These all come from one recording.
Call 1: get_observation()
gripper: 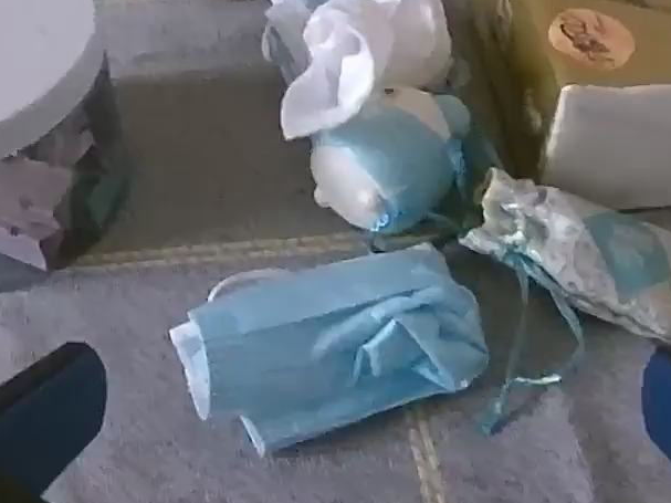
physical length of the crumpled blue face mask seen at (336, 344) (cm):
8.3
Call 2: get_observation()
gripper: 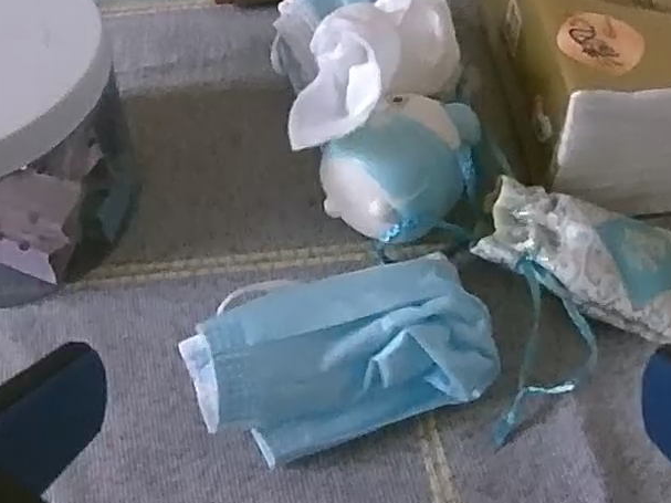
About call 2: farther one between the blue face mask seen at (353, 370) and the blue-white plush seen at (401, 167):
blue-white plush
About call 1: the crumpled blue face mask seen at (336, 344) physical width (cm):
4.6
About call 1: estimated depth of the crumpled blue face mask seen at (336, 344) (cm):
21.6
